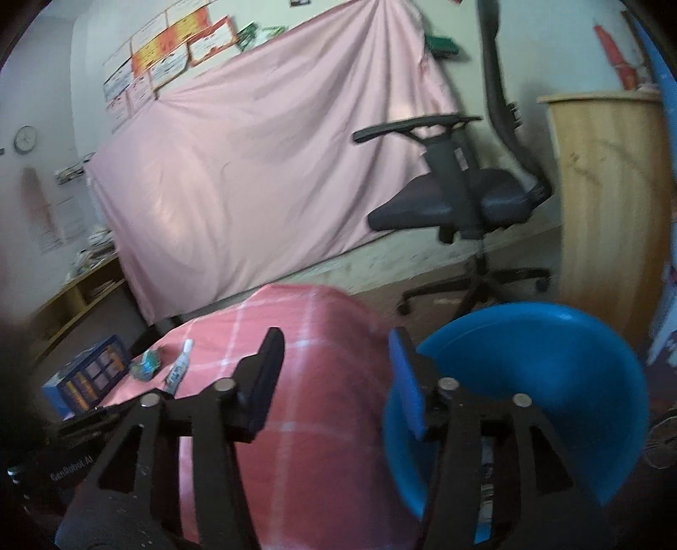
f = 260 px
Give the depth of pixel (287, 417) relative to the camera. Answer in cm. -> 17.5
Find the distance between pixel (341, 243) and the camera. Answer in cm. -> 118.6
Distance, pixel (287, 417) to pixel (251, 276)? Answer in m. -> 1.151
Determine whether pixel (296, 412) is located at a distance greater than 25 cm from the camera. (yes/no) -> no
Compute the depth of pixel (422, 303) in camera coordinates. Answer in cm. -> 107.5
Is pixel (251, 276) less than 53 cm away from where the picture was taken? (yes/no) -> no
